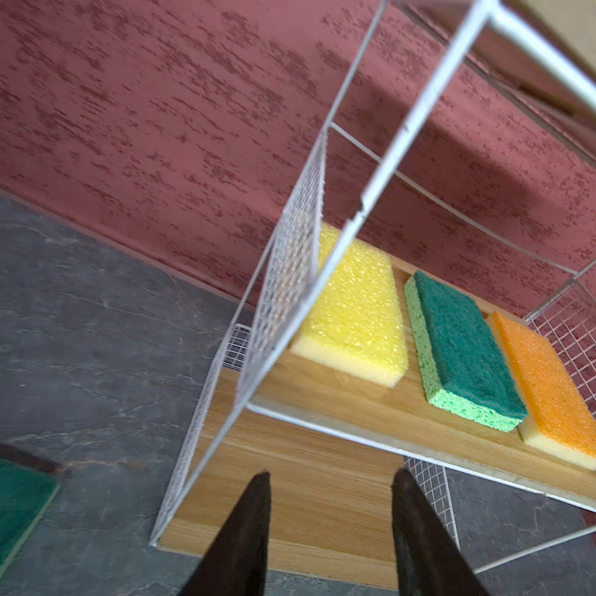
Which object lies further away from the lens, the bright green sponge seen at x=466, y=375 or the bottom board seen at x=330, y=530? Use a full sentence.
Checking the bright green sponge seen at x=466, y=375 against the bottom board seen at x=330, y=530, the farther from the camera turns out to be the bottom board.
Is the middle-tier yellow sponge seen at x=350, y=335 farther from the camera than the orange sponge seen at x=559, y=429, or is it the other way around? Use a full sentence.
Ranking the middle-tier yellow sponge seen at x=350, y=335 and the orange sponge seen at x=559, y=429 by depth, the farther comes out as the orange sponge.
From the image, estimate how long the bright green sponge seen at x=466, y=375 really is. (Unit: cm) Use a full sentence.
The longest measurement of the bright green sponge seen at x=466, y=375 is around 12.2 cm.
